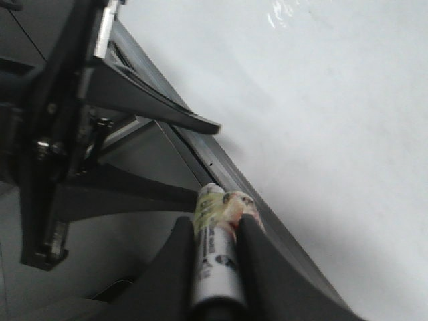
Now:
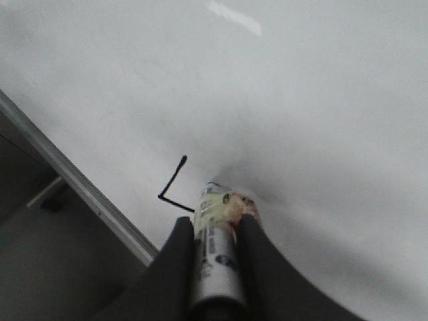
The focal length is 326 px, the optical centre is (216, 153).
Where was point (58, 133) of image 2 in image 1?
[178, 74]
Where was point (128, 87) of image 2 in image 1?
[287, 29]
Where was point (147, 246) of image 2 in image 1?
[261, 205]
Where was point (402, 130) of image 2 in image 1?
out of view
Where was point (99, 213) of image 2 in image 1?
[209, 162]
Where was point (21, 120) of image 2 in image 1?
[136, 56]
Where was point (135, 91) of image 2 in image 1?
[295, 34]
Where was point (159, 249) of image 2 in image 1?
[276, 210]
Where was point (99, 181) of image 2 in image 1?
hidden
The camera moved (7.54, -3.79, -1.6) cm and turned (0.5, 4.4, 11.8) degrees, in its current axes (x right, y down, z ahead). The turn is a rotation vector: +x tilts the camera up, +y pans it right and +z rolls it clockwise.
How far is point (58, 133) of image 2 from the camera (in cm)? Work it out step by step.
Same point in image 1: (178, 74)
Lens distortion: small
Corrected for the turn = (178, 74) rotated by (-0.5, -4.4, -11.8) degrees = (137, 88)
Shift in x = 137 - 58 = 79 px
Pixels from centre = 137 - 216 = -79 px
Depth = (focal length × move right - pixels from centre × move ahead) / shift = (326 × 7.54 - (-79) × (-1.6)) / 79 = (2458.04 - 126.4) / 79 = 2331.64 / 79 = 29.5 cm
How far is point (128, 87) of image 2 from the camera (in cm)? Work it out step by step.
Same point in image 1: (287, 29)
Lens distortion: small
Corrected for the turn = (287, 29) rotated by (-0.5, -4.4, -11.8) degrees = (235, 24)
Shift in x = 235 - 128 = 107 px
Pixels from centre = 235 - 216 = 19 px
Depth = (focal length × move right - pixels from centre × move ahead) / shift = (326 × 7.54 - 19 × (-1.6)) / 107 = (2458.04 - (-30.4)) / 107 = 2488.44 / 107 = 23.3 cm
